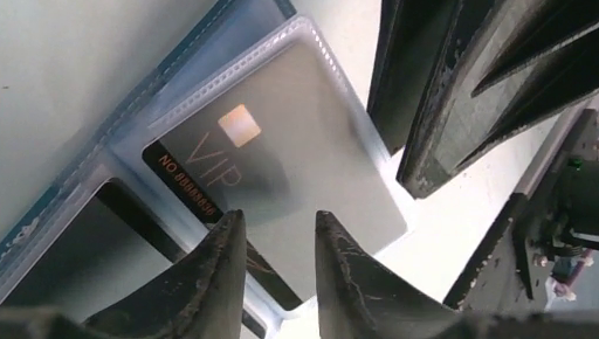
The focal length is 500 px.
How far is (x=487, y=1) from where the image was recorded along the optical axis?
116 mm

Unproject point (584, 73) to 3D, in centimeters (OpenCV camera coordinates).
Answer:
(8.0, -2.7, 14.3)

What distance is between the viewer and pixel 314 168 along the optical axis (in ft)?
0.507

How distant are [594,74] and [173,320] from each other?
0.132m

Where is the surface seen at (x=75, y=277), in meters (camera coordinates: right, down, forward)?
(-0.060, 0.029, 0.134)

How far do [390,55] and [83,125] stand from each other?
0.089 meters

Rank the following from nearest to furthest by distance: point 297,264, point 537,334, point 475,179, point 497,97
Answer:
point 537,334
point 497,97
point 297,264
point 475,179

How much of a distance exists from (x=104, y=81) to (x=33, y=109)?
0.81 inches

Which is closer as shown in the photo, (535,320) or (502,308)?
(535,320)

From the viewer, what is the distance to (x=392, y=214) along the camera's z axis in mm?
175

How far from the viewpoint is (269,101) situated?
13.9cm

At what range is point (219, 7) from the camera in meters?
0.162

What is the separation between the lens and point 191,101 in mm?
133

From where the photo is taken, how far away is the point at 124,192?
142 millimetres

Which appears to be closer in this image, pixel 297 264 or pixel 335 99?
pixel 335 99

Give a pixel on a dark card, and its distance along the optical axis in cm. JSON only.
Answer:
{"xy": [83, 258], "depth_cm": 13.5}

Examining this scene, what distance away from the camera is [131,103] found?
143 mm

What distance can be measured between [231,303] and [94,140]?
0.061m
